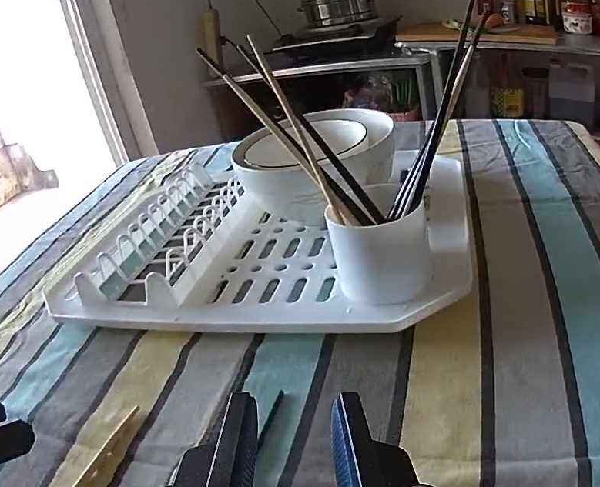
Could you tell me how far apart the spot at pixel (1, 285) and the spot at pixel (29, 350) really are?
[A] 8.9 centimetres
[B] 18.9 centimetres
B

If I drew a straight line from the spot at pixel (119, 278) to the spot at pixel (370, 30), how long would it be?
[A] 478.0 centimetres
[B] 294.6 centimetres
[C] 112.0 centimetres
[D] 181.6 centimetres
C

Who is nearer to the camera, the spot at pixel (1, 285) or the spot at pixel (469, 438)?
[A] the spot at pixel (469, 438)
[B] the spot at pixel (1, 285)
A

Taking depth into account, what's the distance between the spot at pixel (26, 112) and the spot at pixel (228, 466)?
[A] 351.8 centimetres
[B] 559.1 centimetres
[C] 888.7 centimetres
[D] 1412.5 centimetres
A

